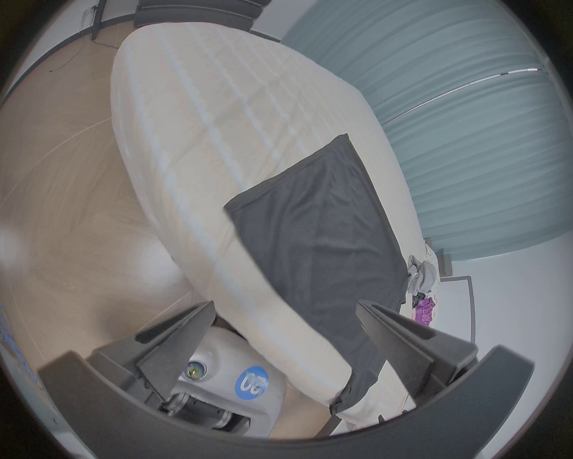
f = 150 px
How far is the spot at pixel (x=289, y=174) away from the spot at pixel (x=154, y=180)?
1: 119 mm 2: 75 mm 3: 187 mm 4: 296 mm
3
What's the distance from my viewpoint to the spot at pixel (x=289, y=174)?
1: 161 mm 2: 235 mm
2
Find the distance between the spot at pixel (x=183, y=302) and the camera.
1: 219 mm 2: 448 mm
2
How much is the distance from the spot at pixel (x=183, y=302) to the spot at pixel (x=369, y=102)?
1: 11272 mm 2: 1940 mm 3: 6270 mm 4: 3488 mm
2
The spot at pixel (x=303, y=238) from the spot at pixel (x=171, y=215), distance?
1: 329 mm 2: 176 mm
2
Is the spot at pixel (x=369, y=102) further away from the camera than the spot at pixel (x=303, y=238)?
1: Yes 2: No
1
